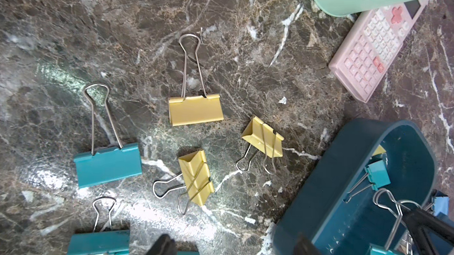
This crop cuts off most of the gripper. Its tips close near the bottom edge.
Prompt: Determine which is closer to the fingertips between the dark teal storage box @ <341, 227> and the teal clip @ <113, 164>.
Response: the teal clip

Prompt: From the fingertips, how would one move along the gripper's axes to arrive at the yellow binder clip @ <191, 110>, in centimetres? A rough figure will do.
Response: 4 cm to the left, 0 cm up, 13 cm forward

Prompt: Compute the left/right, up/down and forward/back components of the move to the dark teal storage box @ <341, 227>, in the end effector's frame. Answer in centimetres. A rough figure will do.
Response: 18 cm to the right, 22 cm down, 18 cm forward

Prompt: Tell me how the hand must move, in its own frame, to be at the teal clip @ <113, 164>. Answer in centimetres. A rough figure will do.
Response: 11 cm to the left, 3 cm down, 9 cm forward

